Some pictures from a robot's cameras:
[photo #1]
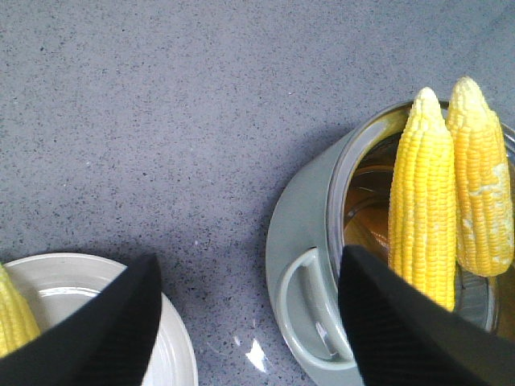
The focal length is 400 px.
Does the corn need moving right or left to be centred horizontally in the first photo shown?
left

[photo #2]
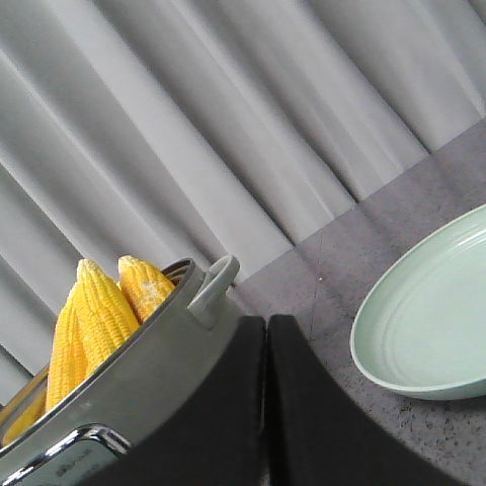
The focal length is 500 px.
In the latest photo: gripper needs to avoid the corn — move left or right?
right

